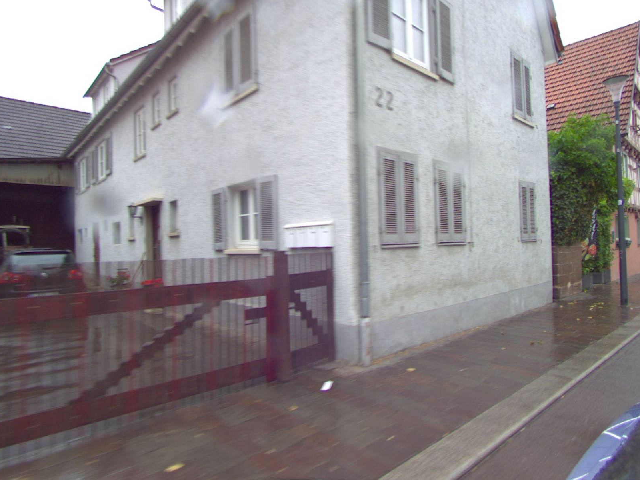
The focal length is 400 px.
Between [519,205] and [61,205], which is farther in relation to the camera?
[61,205]

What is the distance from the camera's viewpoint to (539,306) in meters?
8.81

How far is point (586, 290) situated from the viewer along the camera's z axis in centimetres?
1173

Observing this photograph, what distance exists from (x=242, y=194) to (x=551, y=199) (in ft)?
25.2

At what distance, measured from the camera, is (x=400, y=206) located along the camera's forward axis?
213 inches

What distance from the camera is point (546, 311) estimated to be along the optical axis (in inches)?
326

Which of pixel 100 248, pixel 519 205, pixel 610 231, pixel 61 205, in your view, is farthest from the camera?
pixel 61 205

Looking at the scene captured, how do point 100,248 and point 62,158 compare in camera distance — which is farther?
point 62,158

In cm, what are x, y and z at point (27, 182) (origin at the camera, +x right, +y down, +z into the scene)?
(-1233, -235, 1607)

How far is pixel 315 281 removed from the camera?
470 cm

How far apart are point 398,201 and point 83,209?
1505 cm

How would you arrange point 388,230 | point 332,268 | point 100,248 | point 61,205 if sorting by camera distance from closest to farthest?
point 332,268
point 388,230
point 100,248
point 61,205

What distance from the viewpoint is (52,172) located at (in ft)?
54.6

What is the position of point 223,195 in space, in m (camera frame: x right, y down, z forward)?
(-1.73, -0.77, 7.01)

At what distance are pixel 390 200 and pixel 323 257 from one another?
1242 mm

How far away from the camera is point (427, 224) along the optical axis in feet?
19.2

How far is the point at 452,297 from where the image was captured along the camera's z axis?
6.26m

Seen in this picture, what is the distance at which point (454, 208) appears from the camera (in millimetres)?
6425

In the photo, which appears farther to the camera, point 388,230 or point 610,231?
point 610,231

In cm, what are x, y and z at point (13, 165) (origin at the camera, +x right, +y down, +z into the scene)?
(-1272, -298, 1575)

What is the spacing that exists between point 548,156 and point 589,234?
4.29 metres

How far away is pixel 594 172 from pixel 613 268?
6.94 m

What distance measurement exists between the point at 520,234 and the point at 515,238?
0.23 m
